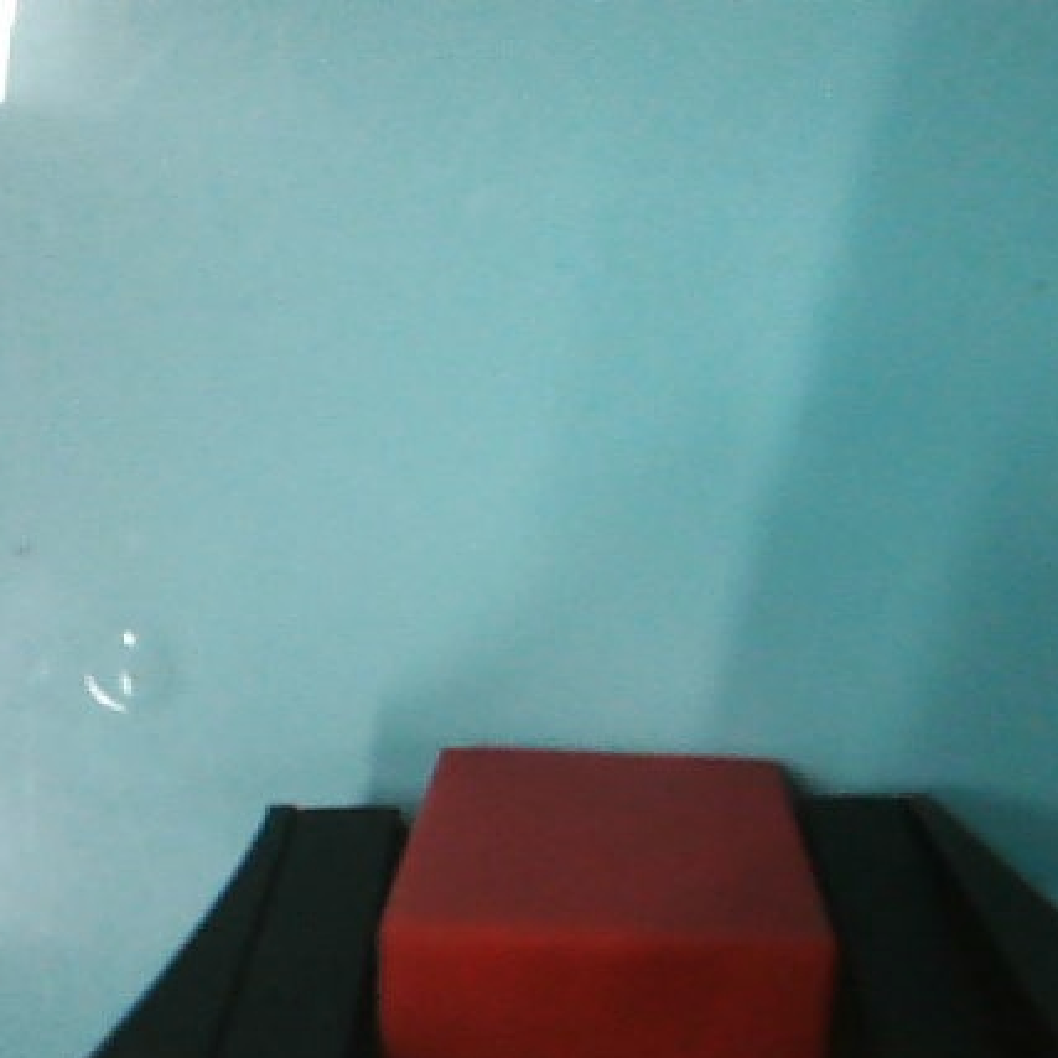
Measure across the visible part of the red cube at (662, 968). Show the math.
True size ≈ 3.3 cm
Endpoints: (380, 968), (836, 968)
Apparent size = 836 - 380 = 456 px
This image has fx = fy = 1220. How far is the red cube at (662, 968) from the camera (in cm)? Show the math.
Distance from the camera = focal length × true size / apparent size = 1220 × 3.3 / 456 = 8.8 cm
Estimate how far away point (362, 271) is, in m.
0.123
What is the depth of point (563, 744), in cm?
13.2
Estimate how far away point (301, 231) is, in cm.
12.2
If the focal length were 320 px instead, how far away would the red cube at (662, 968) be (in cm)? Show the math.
Distance from the camera = focal length × true size / apparent size = 320 × 3.3 / 456 = 2.3 cm
